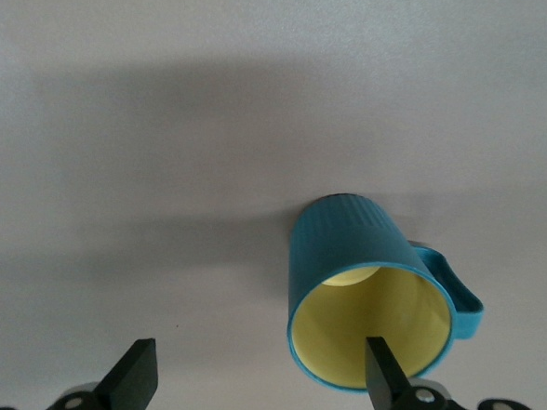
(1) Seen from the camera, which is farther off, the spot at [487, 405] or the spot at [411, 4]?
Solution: the spot at [411, 4]
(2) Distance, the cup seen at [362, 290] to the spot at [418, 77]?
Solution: approx. 145 mm
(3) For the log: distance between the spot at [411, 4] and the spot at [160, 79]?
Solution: approx. 149 mm
